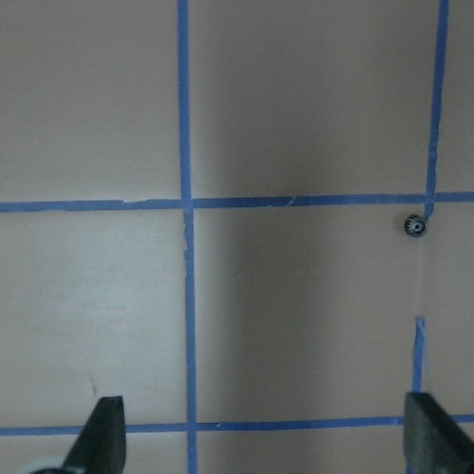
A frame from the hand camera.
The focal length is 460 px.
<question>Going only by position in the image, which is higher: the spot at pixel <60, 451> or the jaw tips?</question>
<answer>the jaw tips</answer>
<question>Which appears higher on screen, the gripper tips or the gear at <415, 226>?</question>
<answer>the gear at <415, 226></answer>
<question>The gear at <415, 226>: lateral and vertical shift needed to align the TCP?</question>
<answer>17.4 centimetres to the right, 3.6 centimetres up</answer>
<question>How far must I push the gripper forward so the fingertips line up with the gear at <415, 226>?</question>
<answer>around 30.4 centimetres</answer>
